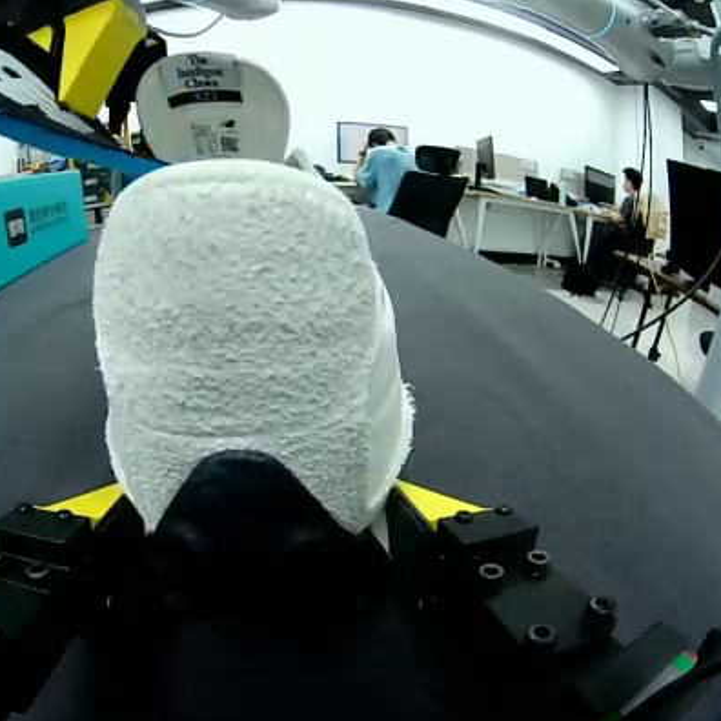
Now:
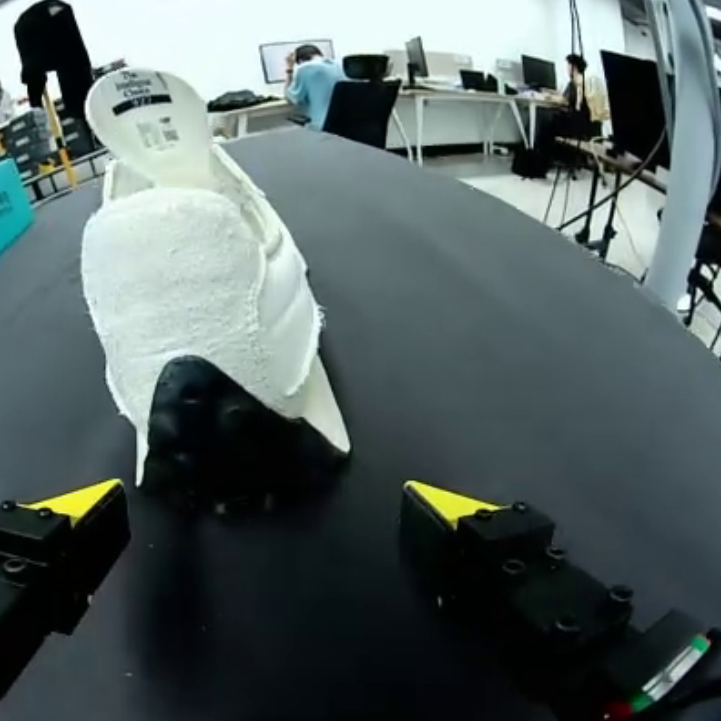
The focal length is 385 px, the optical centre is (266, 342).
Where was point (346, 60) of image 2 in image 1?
[419, 150]
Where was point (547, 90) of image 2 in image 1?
[605, 204]
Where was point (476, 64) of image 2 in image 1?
[541, 172]
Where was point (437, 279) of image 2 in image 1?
[507, 375]
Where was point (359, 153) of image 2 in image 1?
[427, 239]
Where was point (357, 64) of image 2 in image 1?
[429, 155]
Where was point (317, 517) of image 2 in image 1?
[344, 637]
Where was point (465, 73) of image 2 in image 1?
[529, 180]
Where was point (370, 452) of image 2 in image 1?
hidden
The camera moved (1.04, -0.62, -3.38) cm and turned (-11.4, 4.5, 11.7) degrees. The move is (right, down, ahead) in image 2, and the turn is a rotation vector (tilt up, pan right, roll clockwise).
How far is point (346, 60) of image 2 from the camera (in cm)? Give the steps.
Same point in image 1: (419, 150)
Lens distortion: too large to triangulate
Depth ≈ 160.6 cm
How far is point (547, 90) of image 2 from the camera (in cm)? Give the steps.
Same point in image 1: (605, 204)
Lens distortion: too large to triangulate
Depth ≈ 265.3 cm
